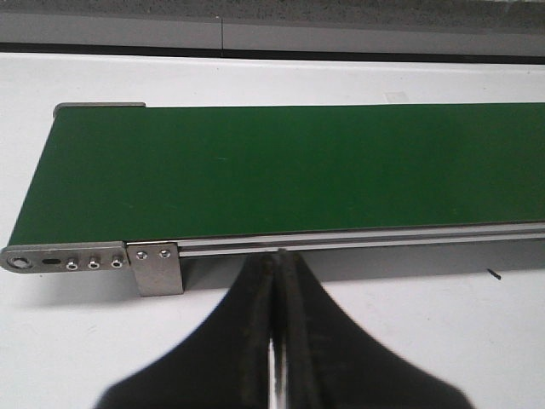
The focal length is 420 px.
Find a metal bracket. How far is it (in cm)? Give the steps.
Location: (154, 260)
Endpoints: (134, 272), (178, 265)
Span in pixels = √((178 − 134)² + (272 − 265)²) = 45 px
Physical span ≈ 3.2 cm
Depth = focal length × physical span ÷ span in pixels = 420 × 3.2 ÷ 45 = 29.9 cm
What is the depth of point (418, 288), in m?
0.358
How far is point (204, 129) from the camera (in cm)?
37.2
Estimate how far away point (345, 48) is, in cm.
59.7
